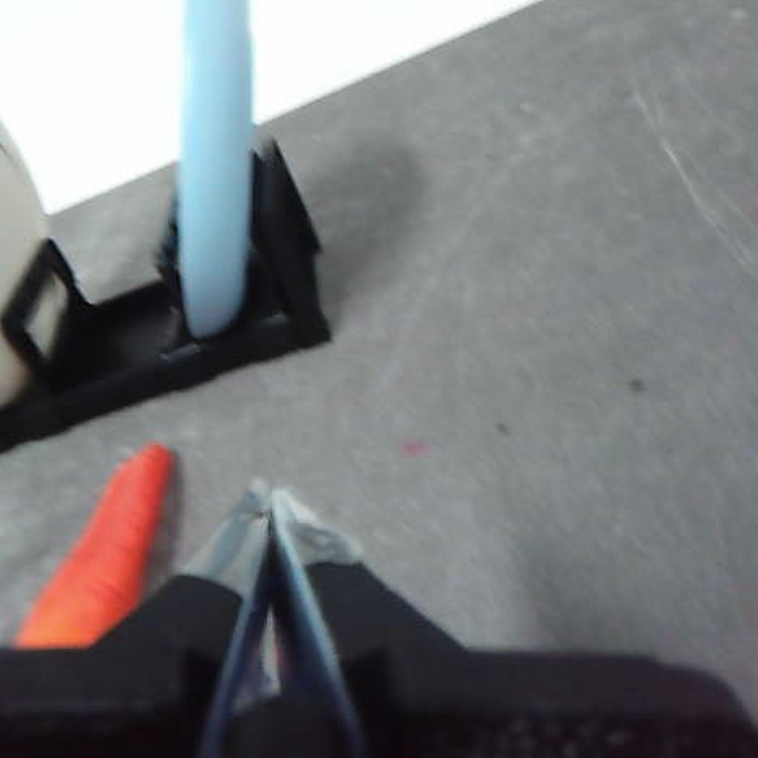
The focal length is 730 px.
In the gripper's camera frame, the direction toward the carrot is down.
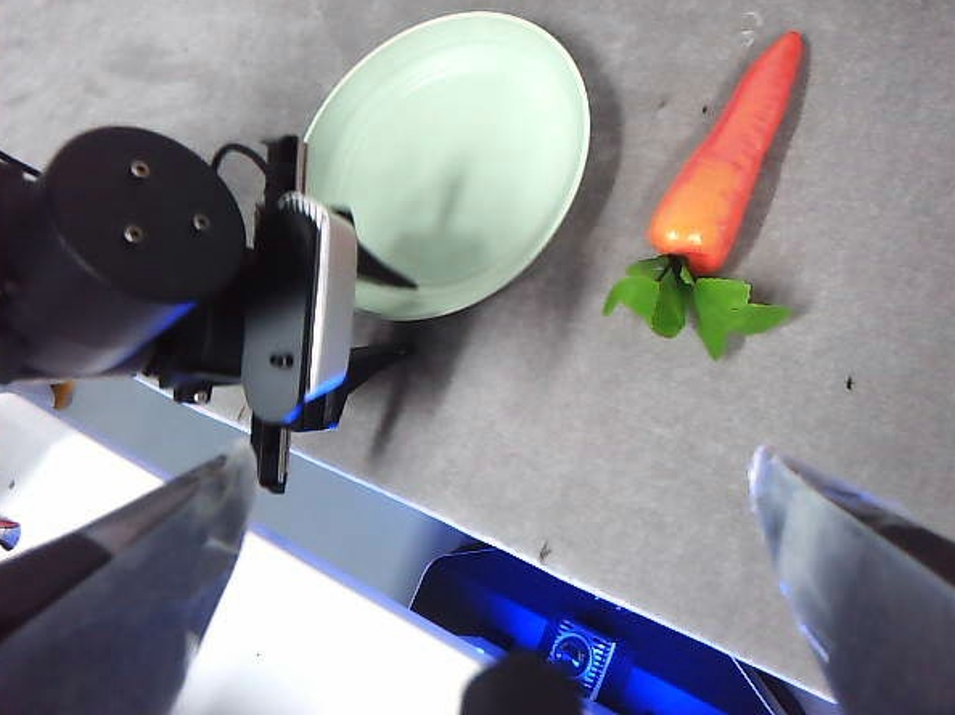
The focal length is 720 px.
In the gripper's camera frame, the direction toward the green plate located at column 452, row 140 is up.
